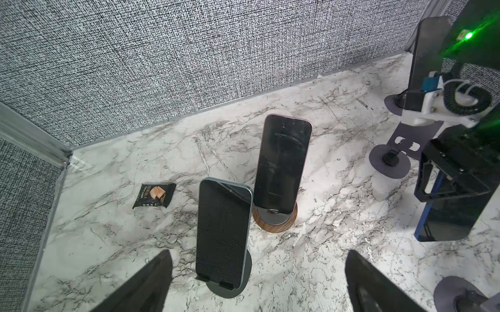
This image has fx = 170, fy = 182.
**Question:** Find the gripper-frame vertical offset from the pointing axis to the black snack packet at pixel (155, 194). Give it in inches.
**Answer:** Down by 5.6in.

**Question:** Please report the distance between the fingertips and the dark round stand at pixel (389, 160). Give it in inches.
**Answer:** 16.6in.

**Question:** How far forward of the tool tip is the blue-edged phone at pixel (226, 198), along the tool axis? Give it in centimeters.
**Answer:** 11.1cm.

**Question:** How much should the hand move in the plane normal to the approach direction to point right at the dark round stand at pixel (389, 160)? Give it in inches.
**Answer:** Right by 11.8in / down by 3.6in.

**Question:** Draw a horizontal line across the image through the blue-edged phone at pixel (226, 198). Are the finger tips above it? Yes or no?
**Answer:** No.

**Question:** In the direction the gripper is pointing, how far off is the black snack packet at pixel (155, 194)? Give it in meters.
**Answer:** 0.235m.

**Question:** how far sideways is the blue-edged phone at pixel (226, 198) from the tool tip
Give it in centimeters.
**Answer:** Left by 3.6cm.

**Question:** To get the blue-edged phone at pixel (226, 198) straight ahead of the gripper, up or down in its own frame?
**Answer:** Down.

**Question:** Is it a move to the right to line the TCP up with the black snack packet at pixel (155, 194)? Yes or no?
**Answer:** No.

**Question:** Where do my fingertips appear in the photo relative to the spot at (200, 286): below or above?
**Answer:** Above.

